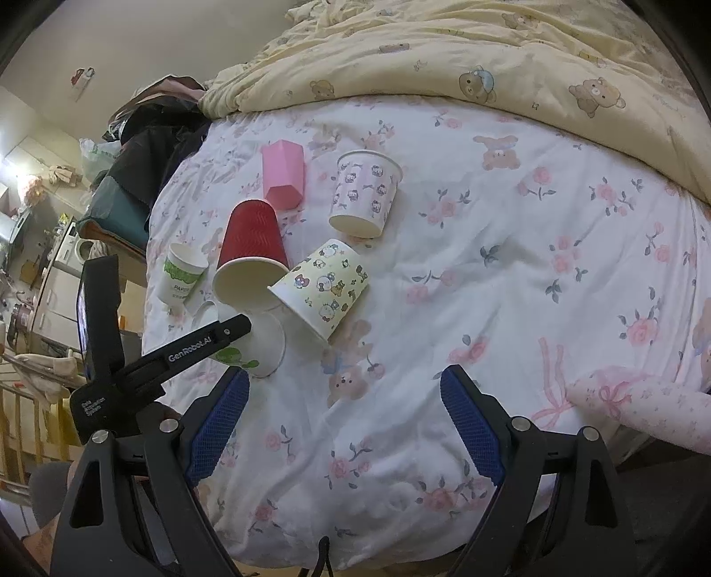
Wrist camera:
Prompt: Estimate the distance between the camera and the floral sheet near column 511, row 275.
Response: It's about 192 mm away.

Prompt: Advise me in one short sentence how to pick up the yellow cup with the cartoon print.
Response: Grip it gently around its sides so the thin wall doesn't get crushed.

Prompt: Report the point-to-point distance between the floral sheet near column 511, row 275 and point column 465, row 77.
Response: Somewhere around 256 mm.

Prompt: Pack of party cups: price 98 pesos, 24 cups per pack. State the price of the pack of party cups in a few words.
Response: 98 pesos

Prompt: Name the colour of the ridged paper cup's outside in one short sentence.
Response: The ridged cup is red on the outside.

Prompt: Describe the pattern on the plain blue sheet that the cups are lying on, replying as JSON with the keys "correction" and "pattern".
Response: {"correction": "The sheet is not plain blue; it is white with a print.", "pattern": "pink flowers with leaves, and teddy bears"}

